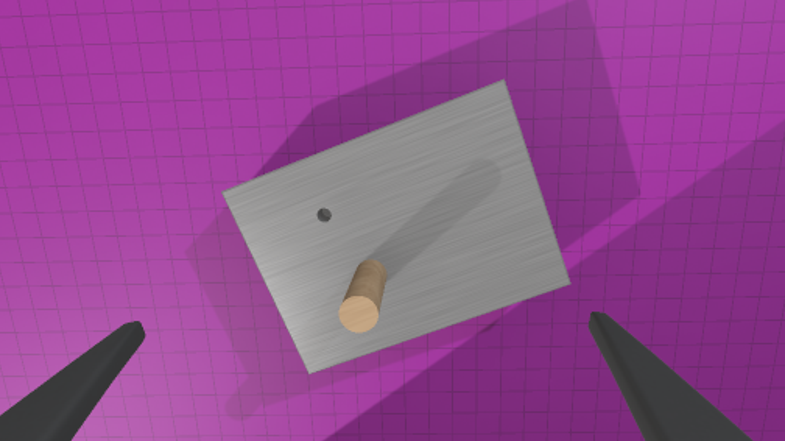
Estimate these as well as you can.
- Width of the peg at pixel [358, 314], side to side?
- Approx. 1.0 cm
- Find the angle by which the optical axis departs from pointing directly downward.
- Approx. 13°
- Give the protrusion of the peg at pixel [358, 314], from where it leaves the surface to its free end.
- Approx. 3.2 cm
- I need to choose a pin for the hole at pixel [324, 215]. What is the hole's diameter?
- Approx. 0.5 cm
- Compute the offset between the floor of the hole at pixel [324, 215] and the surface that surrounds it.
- Approx. 0.8 cm
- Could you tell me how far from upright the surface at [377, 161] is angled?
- Approx. 90°
